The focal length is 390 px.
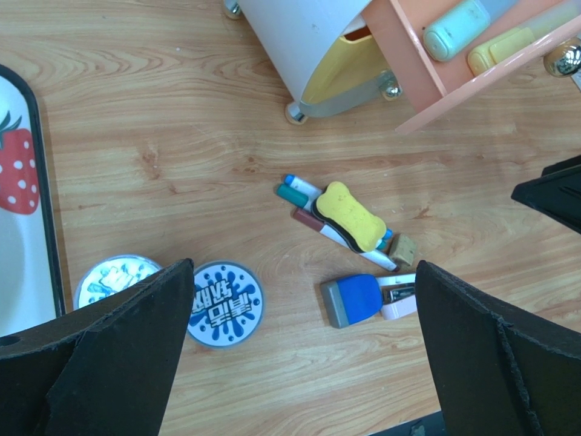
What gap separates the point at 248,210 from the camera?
37.5 centimetres

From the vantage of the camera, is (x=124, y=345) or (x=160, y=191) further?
(x=160, y=191)

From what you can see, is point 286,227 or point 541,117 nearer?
point 286,227

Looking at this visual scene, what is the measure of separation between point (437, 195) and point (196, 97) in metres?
0.28

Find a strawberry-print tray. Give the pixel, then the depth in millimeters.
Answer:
(50, 227), 319 millimeters

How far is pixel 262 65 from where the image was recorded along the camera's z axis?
404 millimetres

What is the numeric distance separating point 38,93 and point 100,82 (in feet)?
0.17

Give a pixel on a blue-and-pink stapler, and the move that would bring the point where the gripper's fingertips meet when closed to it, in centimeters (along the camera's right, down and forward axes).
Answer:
(365, 298), offset (6.5, 5.6, 21.9)

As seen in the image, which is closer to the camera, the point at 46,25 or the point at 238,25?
the point at 46,25

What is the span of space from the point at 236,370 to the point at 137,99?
261 millimetres

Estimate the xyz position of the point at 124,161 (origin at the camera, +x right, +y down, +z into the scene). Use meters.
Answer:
(-0.147, -0.050, 0.353)

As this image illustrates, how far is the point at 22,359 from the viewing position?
2.40 inches

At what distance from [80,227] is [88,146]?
0.07m

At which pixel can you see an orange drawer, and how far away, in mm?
[495,46], 230 mm

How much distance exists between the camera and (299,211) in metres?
0.38

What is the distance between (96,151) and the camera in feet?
1.14

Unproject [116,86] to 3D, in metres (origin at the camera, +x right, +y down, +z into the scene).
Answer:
(-0.158, -0.120, 0.362)

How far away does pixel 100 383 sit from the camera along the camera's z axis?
0.08 meters

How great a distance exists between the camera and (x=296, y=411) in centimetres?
35.5

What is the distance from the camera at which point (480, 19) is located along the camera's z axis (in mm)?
231

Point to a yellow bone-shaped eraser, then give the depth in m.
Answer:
[350,214], 0.369 m
